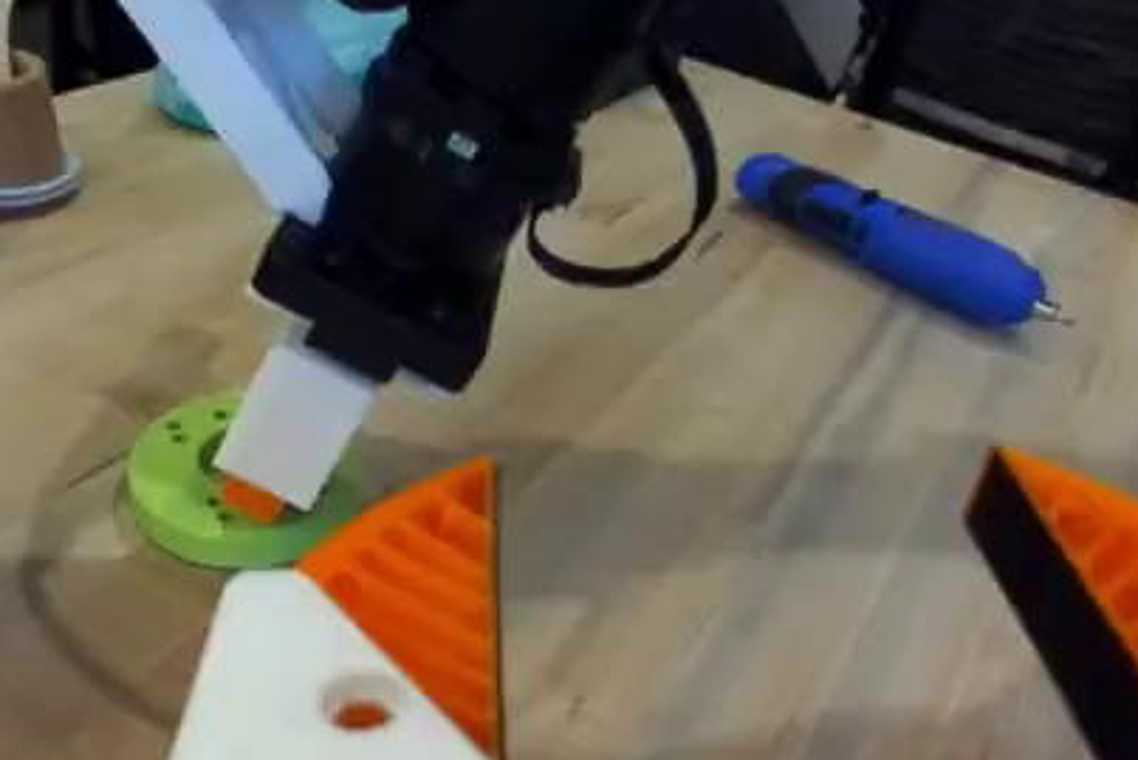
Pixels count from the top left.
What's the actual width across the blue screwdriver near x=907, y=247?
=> About 4.0 centimeters.
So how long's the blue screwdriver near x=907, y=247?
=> About 21.6 centimeters.
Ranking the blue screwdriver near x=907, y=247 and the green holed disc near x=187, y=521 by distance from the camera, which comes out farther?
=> The blue screwdriver.
